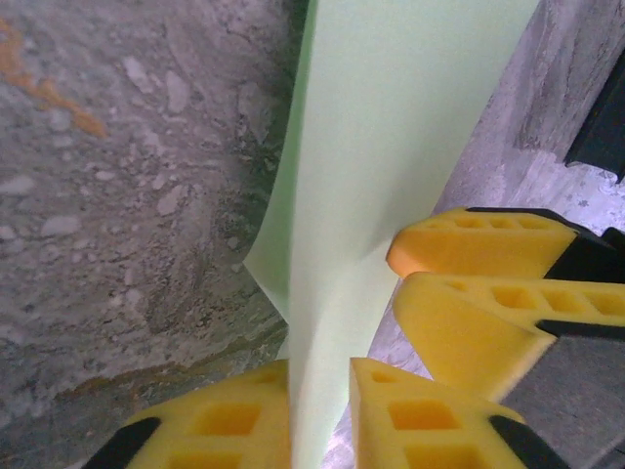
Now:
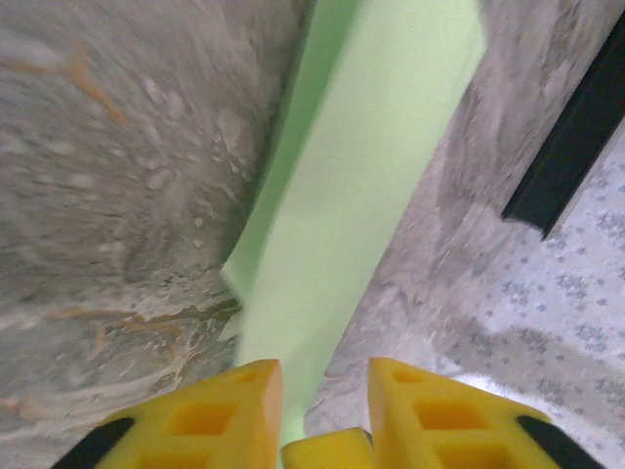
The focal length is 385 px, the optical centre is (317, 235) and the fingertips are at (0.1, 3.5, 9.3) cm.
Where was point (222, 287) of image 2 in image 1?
[270, 308]
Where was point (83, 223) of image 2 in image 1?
[78, 278]
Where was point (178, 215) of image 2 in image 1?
[205, 240]
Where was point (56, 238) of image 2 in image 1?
[46, 306]
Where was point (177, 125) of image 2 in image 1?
[182, 120]
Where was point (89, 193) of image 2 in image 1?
[76, 239]
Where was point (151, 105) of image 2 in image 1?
[140, 97]
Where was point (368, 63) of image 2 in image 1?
out of view
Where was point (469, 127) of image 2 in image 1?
[540, 61]
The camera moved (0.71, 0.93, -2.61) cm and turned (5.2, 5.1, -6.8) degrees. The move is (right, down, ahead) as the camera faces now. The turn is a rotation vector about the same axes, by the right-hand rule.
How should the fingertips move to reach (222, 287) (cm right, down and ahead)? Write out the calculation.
In image 1: (270, 308)
Lens distortion: small
Corrected for the turn = (270, 308) rotated by (-5.2, -5.1, 6.8) degrees = (223, 338)
Parallax in y = 338 - 287 = 51 px
Pixels from centre = 338 - 235 = 103 px
Depth = (focal length * move down - pixels from centre * move ahead) / parallax = (385 * 0.93 - 103 * (-2.61)) / 51 = (358.05 - (-268.83)) / 51 = 626.88 / 51 = 12.3 cm
Right of the camera = (x - centre x) * depth / focal length = (222 - 317) * 12.3 / 385 = -3.0 cm
Down from the camera = (y - centre y) * depth / focal length = (287 - 235) * 12.3 / 385 = 1.7 cm
Offset = (right, down, depth) - fingertips = (-3.0, 1.7, 12.3) - (0.1, 3.5, 9.3) = (-3.1, -1.8, 3.0) cm
Would closing now pinch that exact spot? no
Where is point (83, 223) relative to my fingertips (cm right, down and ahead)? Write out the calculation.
In image 1: (78, 278)
Lens distortion: small
Corrected for the turn = (78, 278) rotated by (-5.2, -5.1, 6.8) degrees = (19, 285)
Parallax in x = 19 - 83 = -64 px
Pixels from centre = 19 - 317 = -298 px
Depth = (focal length * move right - pixels from centre * move ahead) / parallax = (385 * 0.71 - (-298) * (-2.61)) / (-64) = (273.35 - 777.78) / (-64) = -504.43 / (-64) = 7.9 cm
Right of the camera = (x - centre x) * depth / focal length = (83 - 317) * 7.9 / 385 = -4.8 cm
Down from the camera = (y - centre y) * depth / focal length = (223 - 235) * 7.9 / 385 = -0.2 cm
Offset = (right, down, depth) - fingertips = (-4.8, -0.2, 7.9) - (0.1, 3.5, 9.3) = (-4.9, -3.7, -1.4) cm
Would closing now pinch that exact spot? no
